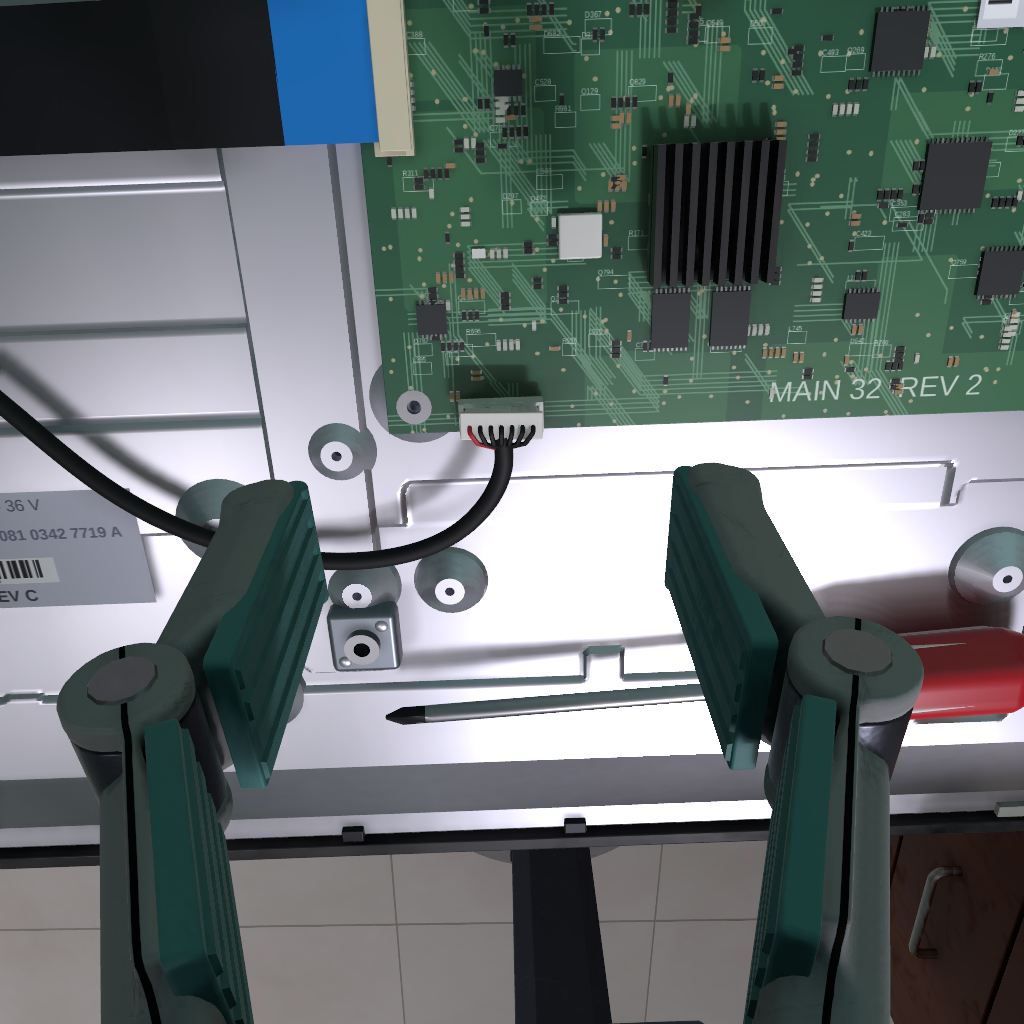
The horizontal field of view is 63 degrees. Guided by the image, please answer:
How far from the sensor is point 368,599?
0.239m

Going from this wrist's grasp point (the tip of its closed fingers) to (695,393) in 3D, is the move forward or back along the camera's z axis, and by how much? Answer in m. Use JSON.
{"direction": "forward", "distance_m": 0.076}

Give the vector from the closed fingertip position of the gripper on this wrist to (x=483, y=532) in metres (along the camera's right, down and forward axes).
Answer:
(-0.005, -0.004, 0.102)

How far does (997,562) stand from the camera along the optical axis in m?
0.237

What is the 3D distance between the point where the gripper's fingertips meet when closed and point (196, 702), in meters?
0.051

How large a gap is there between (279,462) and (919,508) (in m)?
0.179

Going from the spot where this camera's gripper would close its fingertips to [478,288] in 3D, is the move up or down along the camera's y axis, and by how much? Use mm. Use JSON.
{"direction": "up", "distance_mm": 63}

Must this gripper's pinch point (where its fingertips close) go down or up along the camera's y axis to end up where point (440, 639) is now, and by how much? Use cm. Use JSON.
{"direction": "down", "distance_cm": 2.9}

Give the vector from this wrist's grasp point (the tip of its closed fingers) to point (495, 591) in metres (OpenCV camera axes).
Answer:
(-0.002, 0.014, 0.110)

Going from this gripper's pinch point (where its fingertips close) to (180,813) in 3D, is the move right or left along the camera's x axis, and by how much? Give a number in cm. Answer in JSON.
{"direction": "left", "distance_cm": 3.0}

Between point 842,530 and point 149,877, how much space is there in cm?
20.9

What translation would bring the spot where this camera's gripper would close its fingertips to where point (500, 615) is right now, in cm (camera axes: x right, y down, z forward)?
(-0.1, 2.1, 11.3)

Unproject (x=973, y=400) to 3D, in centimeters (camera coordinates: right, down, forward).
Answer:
(11.8, -2.8, 21.4)

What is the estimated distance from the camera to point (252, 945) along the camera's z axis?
1.300 m

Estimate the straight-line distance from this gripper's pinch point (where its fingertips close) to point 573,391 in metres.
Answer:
0.087

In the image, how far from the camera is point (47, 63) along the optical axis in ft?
0.596

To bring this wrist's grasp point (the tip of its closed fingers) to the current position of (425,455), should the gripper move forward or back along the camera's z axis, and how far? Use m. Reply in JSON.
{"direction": "forward", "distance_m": 0.090}

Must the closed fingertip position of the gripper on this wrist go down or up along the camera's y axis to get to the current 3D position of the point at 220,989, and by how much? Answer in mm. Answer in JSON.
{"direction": "down", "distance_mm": 34}

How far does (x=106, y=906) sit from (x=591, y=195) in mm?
166

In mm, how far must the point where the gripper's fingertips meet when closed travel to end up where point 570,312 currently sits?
90
